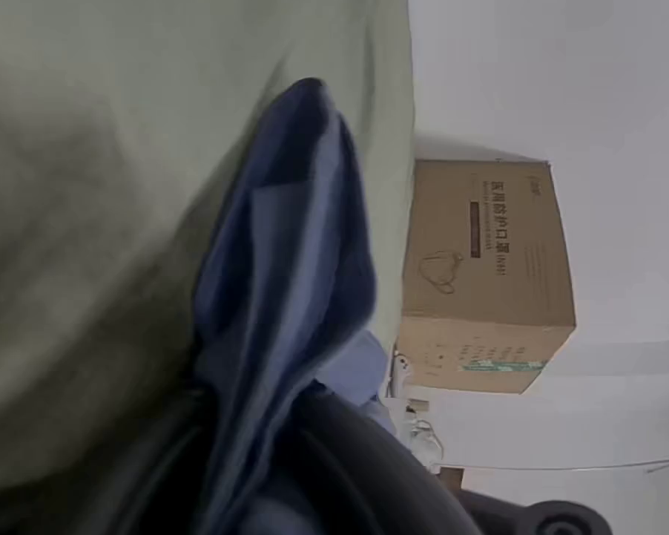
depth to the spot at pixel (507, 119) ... 123 cm
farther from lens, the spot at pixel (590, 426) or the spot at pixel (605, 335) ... the spot at pixel (590, 426)
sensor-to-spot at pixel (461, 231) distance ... 124 cm
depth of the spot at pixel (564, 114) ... 117 cm
